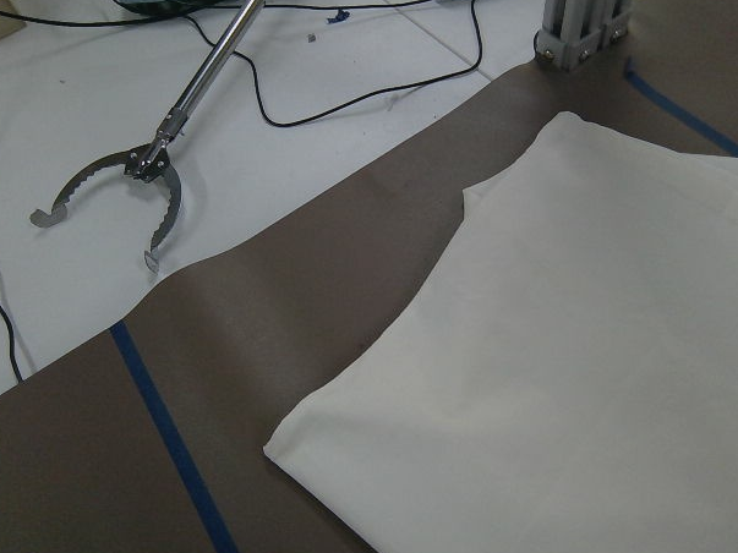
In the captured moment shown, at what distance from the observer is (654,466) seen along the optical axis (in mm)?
283

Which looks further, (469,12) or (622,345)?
(469,12)

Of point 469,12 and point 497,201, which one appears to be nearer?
point 497,201

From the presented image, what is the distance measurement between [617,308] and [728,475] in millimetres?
101

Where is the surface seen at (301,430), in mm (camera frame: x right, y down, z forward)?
(-37, 85, 316)

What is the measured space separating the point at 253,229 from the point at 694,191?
360mm

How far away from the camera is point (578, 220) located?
36.4 cm

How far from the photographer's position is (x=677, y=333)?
31.6 cm

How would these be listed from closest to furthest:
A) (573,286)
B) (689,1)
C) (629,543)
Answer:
(629,543)
(573,286)
(689,1)

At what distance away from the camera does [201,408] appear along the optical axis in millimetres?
338

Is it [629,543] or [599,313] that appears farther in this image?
[599,313]

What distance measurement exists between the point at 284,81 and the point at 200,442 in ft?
1.442

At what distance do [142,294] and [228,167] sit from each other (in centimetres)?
15.6

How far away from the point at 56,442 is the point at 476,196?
30.5 cm

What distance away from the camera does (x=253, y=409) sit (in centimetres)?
33.3

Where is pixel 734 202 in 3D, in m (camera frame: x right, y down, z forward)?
(0.229, -0.046, 0.353)

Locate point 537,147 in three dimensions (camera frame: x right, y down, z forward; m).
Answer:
(0.118, -0.090, 0.399)

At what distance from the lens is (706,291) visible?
0.326m

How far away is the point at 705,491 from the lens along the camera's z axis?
27.4cm

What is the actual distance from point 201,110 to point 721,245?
0.518 meters

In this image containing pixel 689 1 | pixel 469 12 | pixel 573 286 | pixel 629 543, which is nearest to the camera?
pixel 629 543

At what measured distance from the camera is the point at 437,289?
35.4 centimetres

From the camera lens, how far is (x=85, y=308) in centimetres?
51.5
